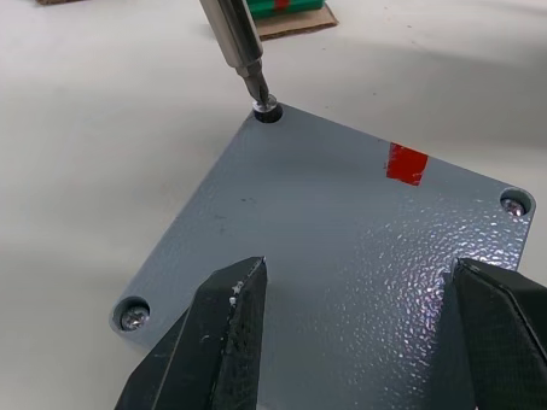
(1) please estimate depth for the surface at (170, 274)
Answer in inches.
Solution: about 4.0 inches
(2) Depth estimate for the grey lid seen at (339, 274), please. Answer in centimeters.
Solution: about 9.9 centimeters
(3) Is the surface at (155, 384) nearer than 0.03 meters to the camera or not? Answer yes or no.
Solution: no
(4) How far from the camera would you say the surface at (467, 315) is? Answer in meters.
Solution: about 0.087 meters
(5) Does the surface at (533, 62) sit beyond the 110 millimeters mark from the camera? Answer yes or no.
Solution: yes
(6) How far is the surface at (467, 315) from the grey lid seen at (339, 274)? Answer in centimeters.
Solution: about 2.7 centimeters
